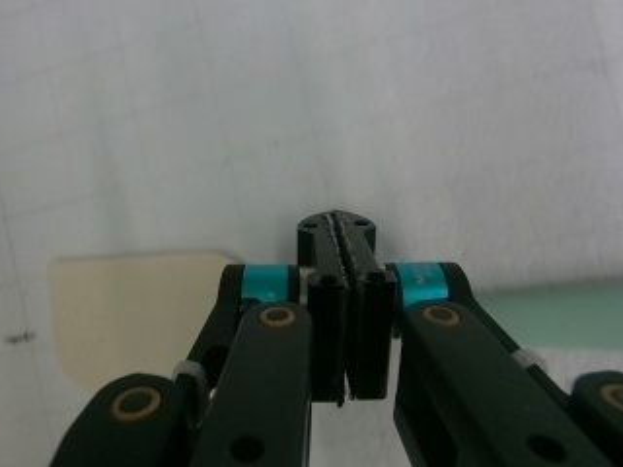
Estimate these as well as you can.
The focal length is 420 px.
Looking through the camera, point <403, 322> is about 6.7 cm away.
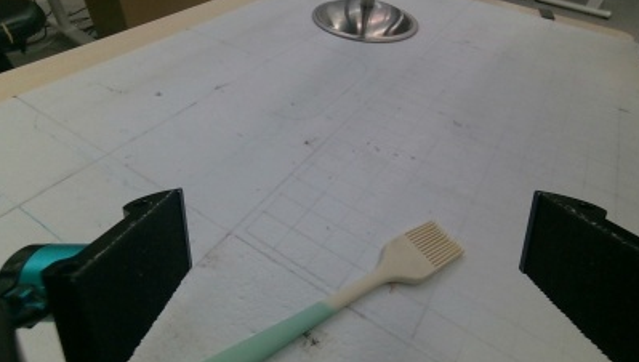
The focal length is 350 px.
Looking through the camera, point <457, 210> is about 25.2 cm away.
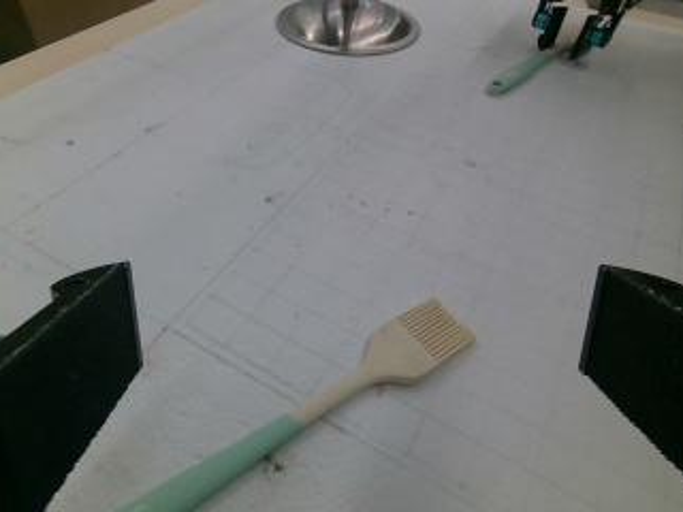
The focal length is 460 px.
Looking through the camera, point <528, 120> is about 37.9 cm away.
